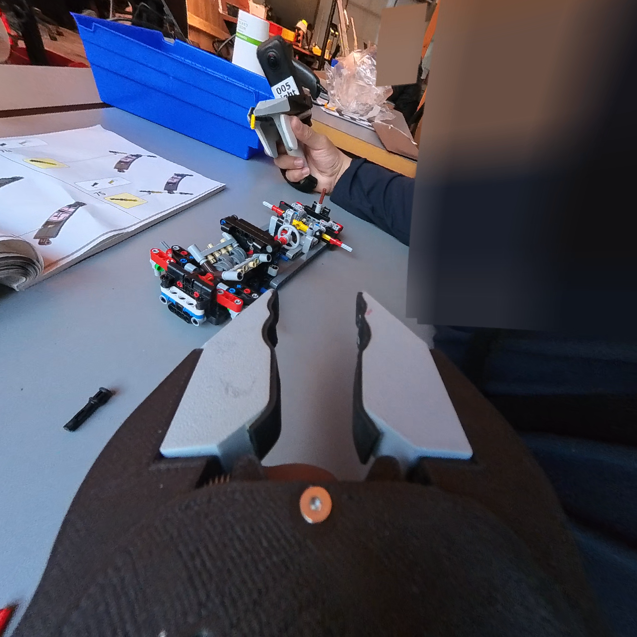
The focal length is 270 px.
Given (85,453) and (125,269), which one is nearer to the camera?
(85,453)

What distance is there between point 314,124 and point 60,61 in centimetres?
226.3

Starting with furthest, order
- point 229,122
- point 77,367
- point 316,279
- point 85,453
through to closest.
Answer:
point 229,122
point 316,279
point 77,367
point 85,453

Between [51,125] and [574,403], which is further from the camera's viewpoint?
[51,125]

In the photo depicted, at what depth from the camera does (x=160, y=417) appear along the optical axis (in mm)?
70

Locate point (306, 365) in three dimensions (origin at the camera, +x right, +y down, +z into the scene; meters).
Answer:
(-0.010, 0.038, 0.214)

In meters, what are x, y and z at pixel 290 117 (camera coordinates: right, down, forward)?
(-0.039, -0.281, 0.374)

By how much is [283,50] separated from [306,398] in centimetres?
49.2

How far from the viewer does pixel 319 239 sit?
34.0 centimetres

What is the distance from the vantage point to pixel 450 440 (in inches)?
2.55

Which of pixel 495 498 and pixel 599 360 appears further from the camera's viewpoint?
pixel 599 360

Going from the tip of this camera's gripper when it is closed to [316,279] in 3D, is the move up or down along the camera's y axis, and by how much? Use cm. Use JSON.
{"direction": "up", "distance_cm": 2.8}

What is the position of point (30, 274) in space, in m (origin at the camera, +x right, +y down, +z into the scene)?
(-0.199, -0.030, 0.184)

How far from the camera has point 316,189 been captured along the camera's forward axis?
468mm

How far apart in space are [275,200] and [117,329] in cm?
29.7

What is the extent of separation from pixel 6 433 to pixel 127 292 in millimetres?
110

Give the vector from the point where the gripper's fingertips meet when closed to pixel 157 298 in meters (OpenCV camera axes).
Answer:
(-0.129, -0.001, 0.062)

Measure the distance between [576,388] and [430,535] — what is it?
187mm

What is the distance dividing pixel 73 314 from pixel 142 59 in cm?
45.9

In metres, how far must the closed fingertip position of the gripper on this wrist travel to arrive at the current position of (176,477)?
0.111

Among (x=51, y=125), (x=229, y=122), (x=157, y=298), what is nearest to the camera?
(x=157, y=298)

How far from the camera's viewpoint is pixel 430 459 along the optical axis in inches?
2.42

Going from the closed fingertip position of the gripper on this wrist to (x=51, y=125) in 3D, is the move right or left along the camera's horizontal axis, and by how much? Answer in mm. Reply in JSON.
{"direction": "left", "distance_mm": 352}

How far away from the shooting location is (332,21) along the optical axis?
16.315ft

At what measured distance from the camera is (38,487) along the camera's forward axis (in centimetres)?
12.1

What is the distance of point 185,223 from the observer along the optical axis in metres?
0.296

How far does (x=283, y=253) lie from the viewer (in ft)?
0.965
